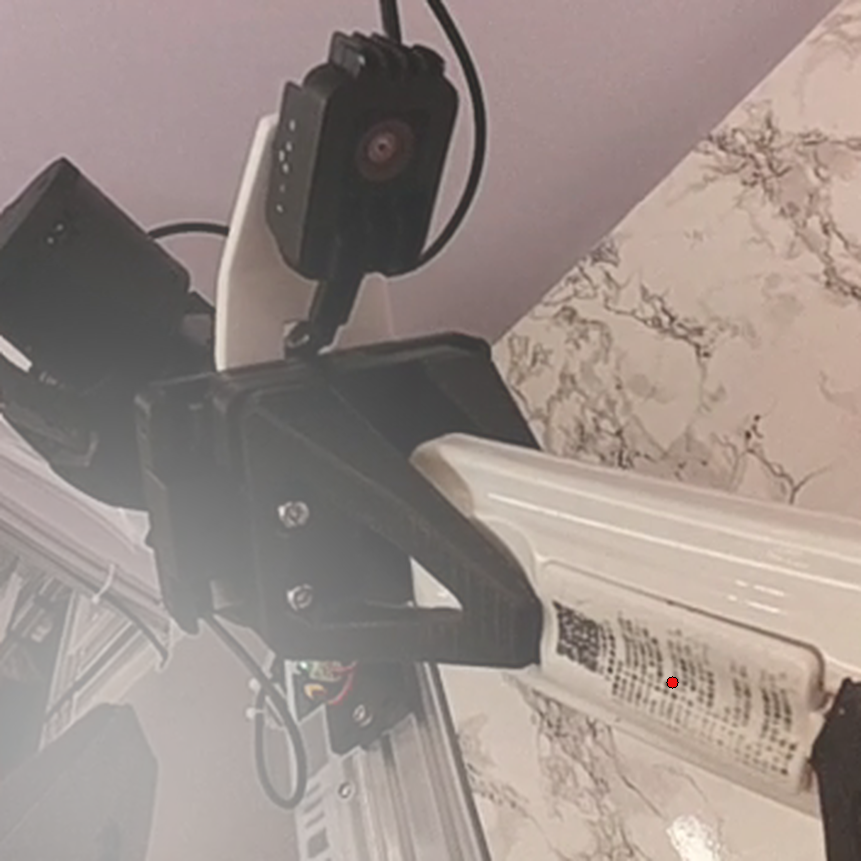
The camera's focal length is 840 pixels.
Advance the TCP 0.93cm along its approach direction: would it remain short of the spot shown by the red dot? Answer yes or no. yes
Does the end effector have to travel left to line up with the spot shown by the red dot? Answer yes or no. no
